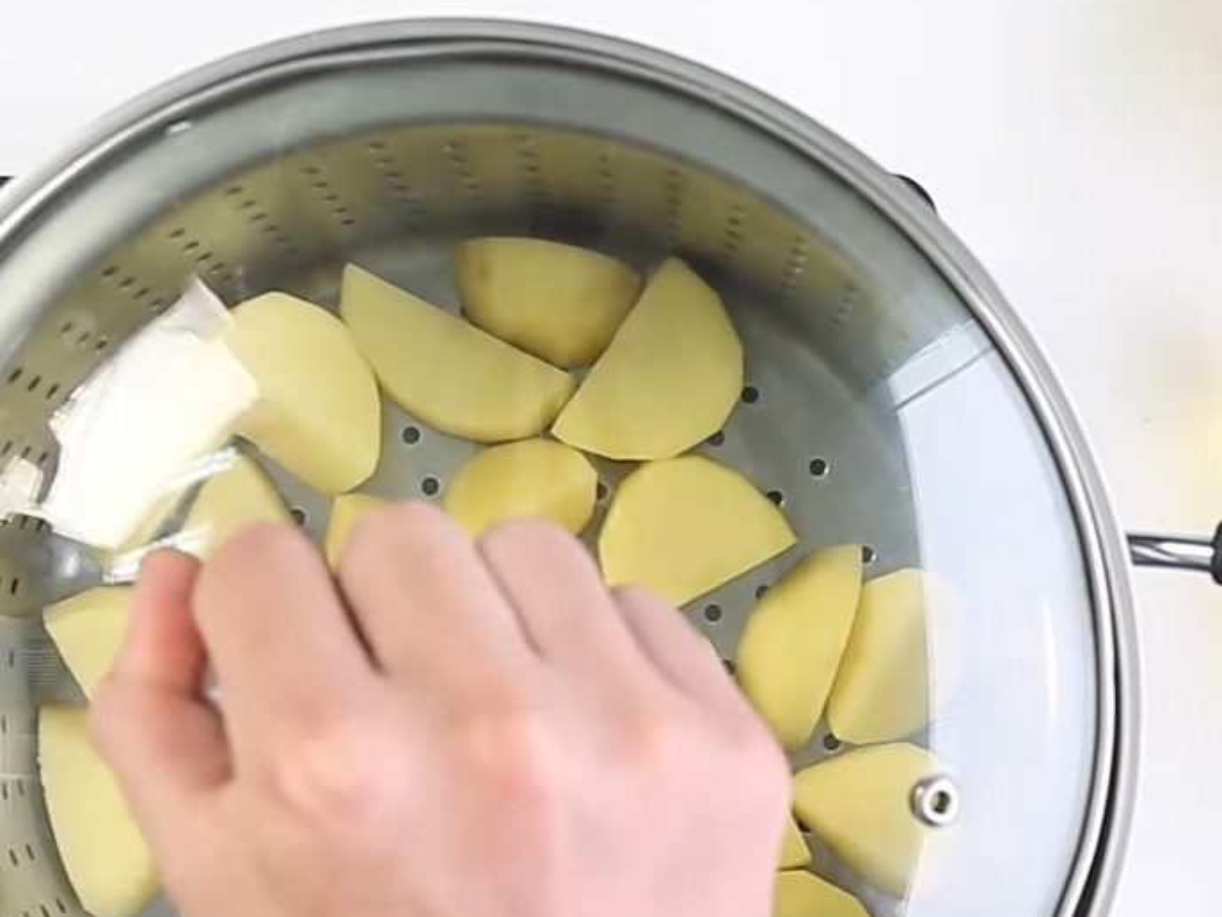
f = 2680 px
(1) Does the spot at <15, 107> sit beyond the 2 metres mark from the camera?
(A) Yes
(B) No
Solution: B
